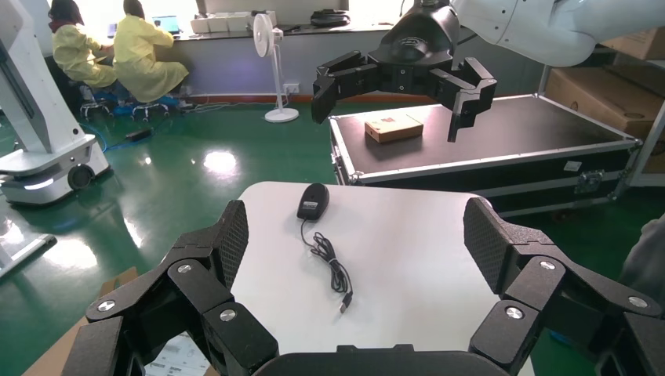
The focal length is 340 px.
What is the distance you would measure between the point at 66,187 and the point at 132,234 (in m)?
0.778

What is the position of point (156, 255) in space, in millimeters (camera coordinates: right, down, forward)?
(-962, 347, 1846)

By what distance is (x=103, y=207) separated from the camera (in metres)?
2.229

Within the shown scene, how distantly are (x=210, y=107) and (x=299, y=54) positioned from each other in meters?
1.156

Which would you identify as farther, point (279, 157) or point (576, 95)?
point (279, 157)

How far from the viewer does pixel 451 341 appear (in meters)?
0.474

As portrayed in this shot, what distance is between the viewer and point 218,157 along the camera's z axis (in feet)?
9.113

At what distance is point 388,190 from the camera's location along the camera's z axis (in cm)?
82.2

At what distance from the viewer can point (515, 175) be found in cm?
149.9

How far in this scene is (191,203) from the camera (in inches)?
88.71

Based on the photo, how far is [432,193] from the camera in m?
0.796

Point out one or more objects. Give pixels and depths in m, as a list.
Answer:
- mouse [313, 202]: 0.761 m

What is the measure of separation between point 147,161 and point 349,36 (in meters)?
2.146

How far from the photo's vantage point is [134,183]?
2485mm

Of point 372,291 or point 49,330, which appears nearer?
point 372,291

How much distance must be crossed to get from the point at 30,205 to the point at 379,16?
3.251 meters

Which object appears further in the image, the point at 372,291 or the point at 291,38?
the point at 291,38

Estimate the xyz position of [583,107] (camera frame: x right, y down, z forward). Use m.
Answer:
(1.490, -0.505, 2.016)
